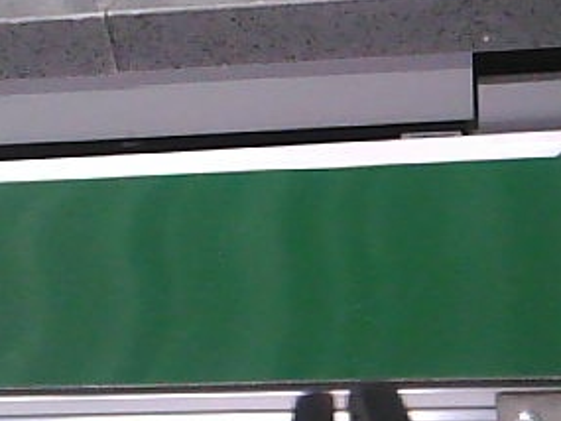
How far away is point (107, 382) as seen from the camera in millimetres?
320

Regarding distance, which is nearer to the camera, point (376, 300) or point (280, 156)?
point (376, 300)

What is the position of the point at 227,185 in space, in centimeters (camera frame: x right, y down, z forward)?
(-2.4, -1.1, 43.2)

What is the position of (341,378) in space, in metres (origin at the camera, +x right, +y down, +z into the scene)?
(0.019, 0.053, 0.302)

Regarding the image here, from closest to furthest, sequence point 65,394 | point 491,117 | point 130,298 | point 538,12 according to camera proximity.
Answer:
point 65,394 → point 130,298 → point 538,12 → point 491,117

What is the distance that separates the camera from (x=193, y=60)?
1.995ft

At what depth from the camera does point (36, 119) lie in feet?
2.172

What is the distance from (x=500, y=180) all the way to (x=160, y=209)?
0.146 m

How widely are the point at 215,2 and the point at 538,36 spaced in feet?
0.647

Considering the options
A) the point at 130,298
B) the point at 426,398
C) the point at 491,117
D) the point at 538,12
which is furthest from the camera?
the point at 491,117

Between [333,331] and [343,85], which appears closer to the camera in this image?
[333,331]

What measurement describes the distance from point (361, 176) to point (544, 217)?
8.7 cm

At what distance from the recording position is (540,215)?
37.3 centimetres

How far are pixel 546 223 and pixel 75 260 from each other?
18.7cm

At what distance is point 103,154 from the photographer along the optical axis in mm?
667

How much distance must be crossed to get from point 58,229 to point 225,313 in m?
0.110

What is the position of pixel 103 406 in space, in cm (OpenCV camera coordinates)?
(-5.7, 6.3, 31.7)

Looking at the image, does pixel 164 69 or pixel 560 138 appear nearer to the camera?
pixel 560 138

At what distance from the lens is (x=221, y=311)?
34.6 centimetres

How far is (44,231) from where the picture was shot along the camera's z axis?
1.375 ft

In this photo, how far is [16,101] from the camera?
0.658 metres

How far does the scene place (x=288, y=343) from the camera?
12.74 inches

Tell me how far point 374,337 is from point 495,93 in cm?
32.2
